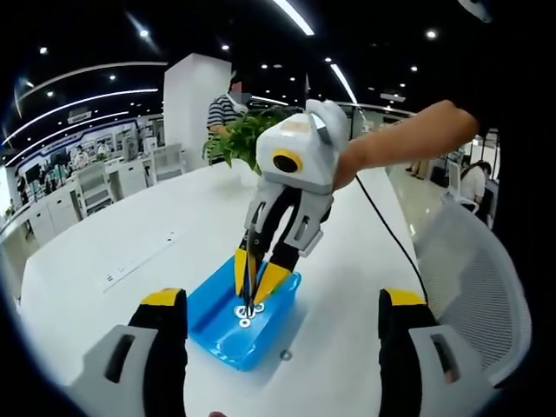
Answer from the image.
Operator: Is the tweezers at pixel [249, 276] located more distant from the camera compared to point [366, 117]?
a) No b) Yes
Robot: a) No
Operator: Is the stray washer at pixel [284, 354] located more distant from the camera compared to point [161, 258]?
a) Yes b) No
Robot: b) No
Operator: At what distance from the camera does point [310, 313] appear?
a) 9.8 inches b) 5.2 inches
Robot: a) 9.8 inches
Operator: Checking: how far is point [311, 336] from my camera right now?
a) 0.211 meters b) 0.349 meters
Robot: a) 0.211 meters
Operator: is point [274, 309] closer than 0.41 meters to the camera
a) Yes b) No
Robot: a) Yes
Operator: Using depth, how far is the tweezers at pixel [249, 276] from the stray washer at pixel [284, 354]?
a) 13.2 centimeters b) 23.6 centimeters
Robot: a) 13.2 centimeters
